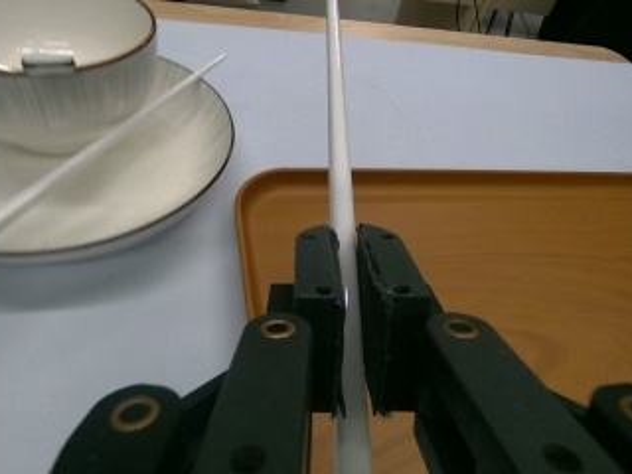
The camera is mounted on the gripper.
estimated depth of the wooden tray at (x=516, y=245): 10.5 inches.
less depth (the white plate at (x=127, y=188) vs pixel (x=394, y=299)): Pixel (x=394, y=299).
pixel (x=494, y=139) camera range: 13.8 inches.
camera-to-pixel (x=599, y=380) distance: 8.4 inches.
